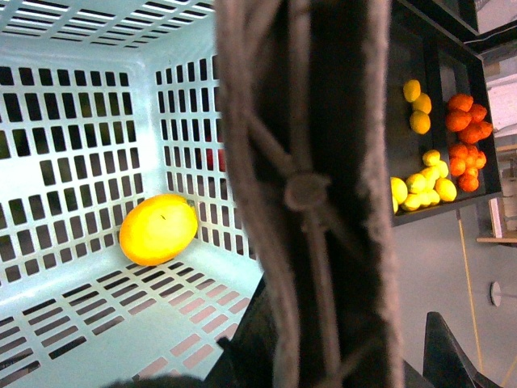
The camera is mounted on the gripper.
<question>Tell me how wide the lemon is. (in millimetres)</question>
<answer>78 mm.</answer>
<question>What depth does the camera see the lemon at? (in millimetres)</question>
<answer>306 mm.</answer>
